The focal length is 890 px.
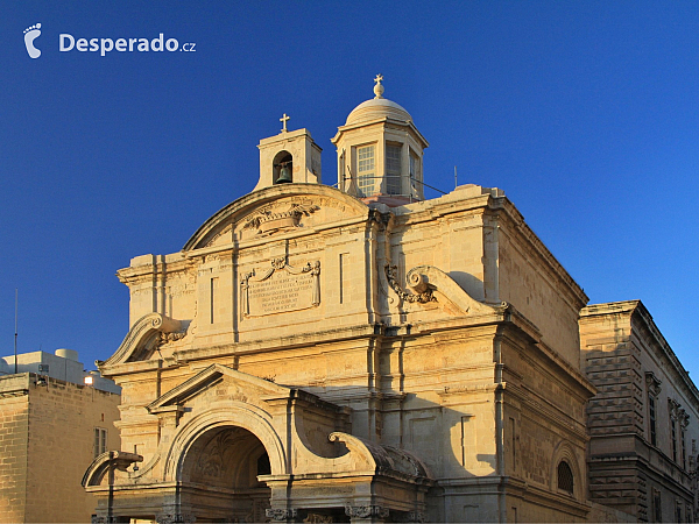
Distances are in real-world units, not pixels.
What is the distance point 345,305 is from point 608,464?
17.5m

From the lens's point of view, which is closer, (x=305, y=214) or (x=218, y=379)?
(x=218, y=379)

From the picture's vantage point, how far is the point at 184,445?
2316cm

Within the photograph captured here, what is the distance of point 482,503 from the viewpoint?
22.1 meters

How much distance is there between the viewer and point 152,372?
2836 centimetres

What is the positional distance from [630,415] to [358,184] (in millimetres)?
16141

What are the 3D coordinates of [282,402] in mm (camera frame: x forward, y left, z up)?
(21766, 1629, -3414)

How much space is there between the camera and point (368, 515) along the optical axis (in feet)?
65.4

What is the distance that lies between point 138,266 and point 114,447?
33.2ft

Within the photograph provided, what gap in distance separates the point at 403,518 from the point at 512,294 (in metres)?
7.34

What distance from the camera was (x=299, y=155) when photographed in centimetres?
2889

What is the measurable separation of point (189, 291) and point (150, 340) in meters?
2.01

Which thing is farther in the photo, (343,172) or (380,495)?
(343,172)

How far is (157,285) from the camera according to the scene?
29.5m

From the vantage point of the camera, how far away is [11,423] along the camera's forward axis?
1249 inches

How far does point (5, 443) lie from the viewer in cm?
3161

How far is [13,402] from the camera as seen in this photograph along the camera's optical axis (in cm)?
3189

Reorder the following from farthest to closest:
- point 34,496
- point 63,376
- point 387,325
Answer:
point 63,376 → point 34,496 → point 387,325

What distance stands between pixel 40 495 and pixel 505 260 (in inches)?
718

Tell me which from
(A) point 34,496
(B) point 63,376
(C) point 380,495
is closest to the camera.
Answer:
(C) point 380,495

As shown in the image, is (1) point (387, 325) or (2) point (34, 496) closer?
(1) point (387, 325)

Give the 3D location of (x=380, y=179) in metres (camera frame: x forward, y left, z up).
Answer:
(30.53, -1.05, 2.80)

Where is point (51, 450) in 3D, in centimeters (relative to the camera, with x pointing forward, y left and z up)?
(3212, 1068, -675)
